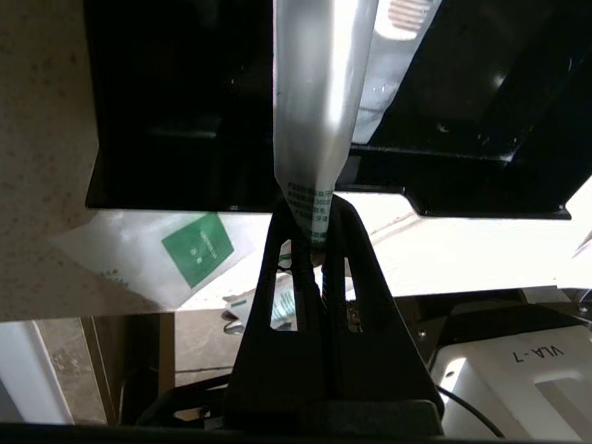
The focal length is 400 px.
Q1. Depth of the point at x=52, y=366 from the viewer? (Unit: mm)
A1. 661

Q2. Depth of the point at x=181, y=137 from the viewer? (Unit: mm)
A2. 166

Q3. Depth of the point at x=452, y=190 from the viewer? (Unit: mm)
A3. 188

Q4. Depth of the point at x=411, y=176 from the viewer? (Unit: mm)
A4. 189

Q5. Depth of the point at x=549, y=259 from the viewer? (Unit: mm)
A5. 299

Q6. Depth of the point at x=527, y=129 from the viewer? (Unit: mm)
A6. 206

